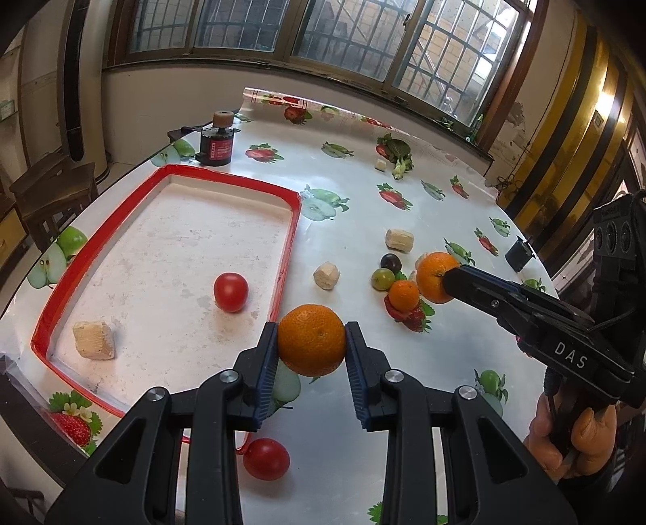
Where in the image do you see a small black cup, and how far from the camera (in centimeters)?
(519, 253), 42.7 centimeters

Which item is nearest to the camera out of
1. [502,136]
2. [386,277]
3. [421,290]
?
[421,290]

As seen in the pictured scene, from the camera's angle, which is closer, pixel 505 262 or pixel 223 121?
pixel 223 121

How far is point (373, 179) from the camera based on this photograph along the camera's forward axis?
1.618ft

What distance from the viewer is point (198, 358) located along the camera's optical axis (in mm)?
176

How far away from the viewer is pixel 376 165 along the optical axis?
534 millimetres

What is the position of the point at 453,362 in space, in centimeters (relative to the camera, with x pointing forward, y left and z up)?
(24.0, -16.7, -11.4)

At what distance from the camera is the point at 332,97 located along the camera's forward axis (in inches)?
44.57

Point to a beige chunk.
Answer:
(94, 340)

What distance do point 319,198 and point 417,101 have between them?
127.3 centimetres

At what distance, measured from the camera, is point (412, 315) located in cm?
27.2

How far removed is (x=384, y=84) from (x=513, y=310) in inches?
58.01

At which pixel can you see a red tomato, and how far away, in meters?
[230, 292], 0.201 meters

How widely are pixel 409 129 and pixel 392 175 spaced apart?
91.9 centimetres

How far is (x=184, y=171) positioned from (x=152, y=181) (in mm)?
50

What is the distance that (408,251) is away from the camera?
1.119ft

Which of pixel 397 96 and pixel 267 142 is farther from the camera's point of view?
pixel 397 96

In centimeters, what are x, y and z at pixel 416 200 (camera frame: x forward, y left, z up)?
(48.6, -22.5, 13.7)

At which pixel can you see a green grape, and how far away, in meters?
[382, 279], 0.273 meters

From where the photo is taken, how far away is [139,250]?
0.224 metres

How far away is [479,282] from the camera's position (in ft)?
0.420

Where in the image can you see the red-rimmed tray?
(290, 226)
